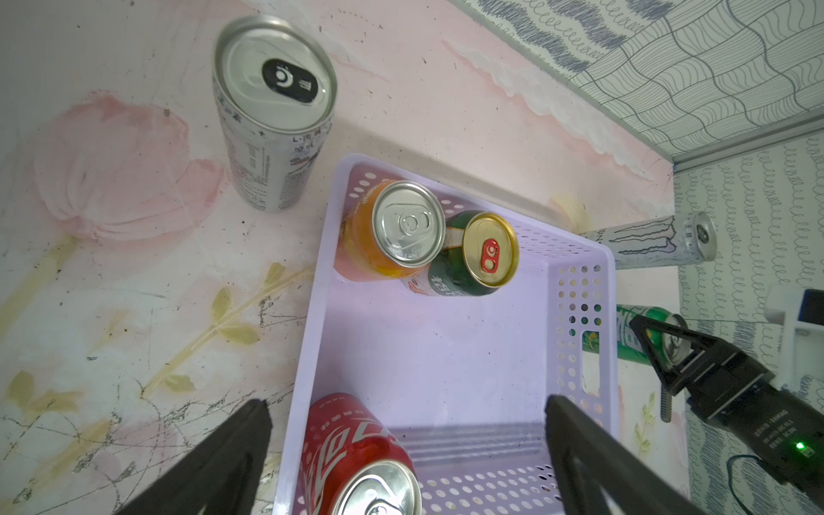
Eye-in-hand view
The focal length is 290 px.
What's the hand-relative offset to the orange can at (x=393, y=229)? Answer in a sentence. Head 0.9 cm to the left, 1.5 cm up and 11.0 cm forward.
Where's the slim can at (x=671, y=240) relative to the claw, left or right? Tell me briefly. I'd say right.
For alignment with the red can at (x=356, y=464), how should the TCP move across and up or down in its own frame? Tell me briefly. You'd go 2.8 cm to the left and 8.5 cm down.
what's the forward distance to the slim can at (x=671, y=240) from the fingertips along the gripper's pointing direction
Tell me briefly. Approximately 24.0 cm.
Approach-axis distance from fingertips to the red can at (x=356, y=464), please. Tell me briefly. About 3.2 cm, forward only.
